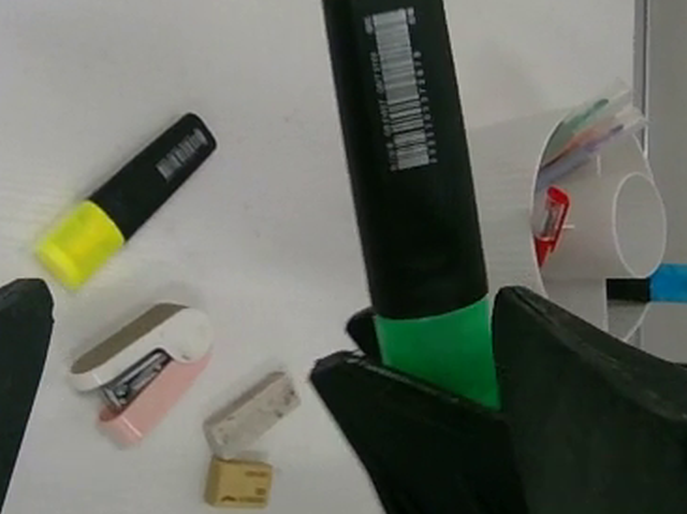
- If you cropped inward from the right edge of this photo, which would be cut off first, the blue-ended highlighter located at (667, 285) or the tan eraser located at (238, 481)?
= the blue-ended highlighter
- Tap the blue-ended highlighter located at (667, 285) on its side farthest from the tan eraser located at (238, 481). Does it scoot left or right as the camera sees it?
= left
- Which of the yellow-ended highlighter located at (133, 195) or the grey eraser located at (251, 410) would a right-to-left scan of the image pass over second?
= the yellow-ended highlighter
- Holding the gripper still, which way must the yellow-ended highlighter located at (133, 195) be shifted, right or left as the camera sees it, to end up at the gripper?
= right
